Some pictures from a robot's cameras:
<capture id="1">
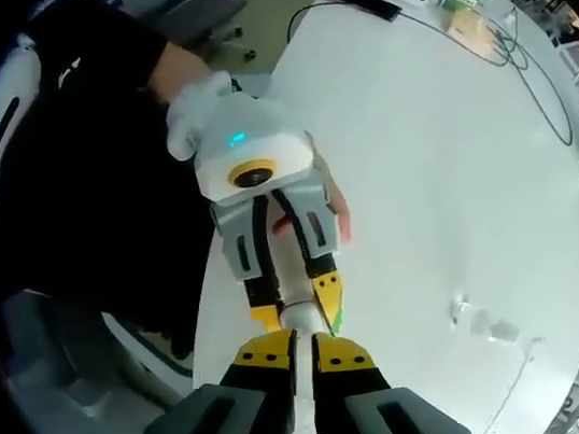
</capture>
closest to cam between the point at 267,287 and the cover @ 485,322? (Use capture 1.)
the point at 267,287
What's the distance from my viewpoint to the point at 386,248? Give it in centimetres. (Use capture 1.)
23.4 cm
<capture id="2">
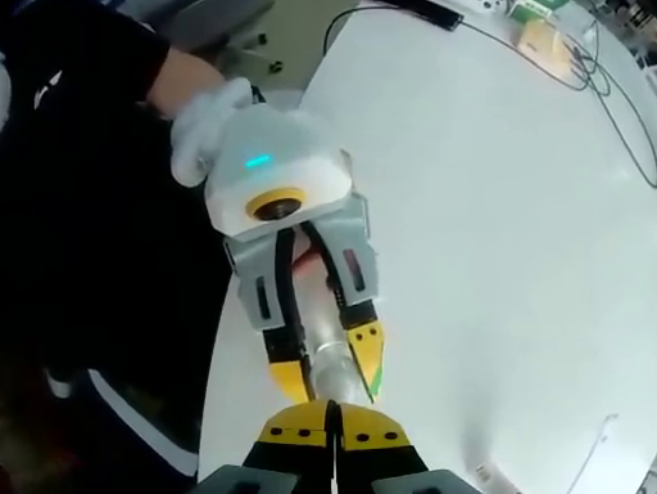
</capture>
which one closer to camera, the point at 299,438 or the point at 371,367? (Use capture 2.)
the point at 299,438
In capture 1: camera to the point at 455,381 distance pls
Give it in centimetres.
19.9 cm
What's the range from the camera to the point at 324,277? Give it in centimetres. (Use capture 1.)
15.9 cm
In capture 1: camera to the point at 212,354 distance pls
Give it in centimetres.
22.8 cm
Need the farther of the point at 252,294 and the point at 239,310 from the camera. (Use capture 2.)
the point at 239,310
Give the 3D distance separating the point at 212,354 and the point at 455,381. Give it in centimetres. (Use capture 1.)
34.1 cm
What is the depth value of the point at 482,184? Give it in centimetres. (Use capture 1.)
23.3 cm
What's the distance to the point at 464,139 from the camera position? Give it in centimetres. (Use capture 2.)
25.9 cm
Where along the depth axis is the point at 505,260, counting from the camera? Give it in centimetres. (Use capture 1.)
21.6 cm
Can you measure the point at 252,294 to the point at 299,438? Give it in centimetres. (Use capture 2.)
10.6 cm
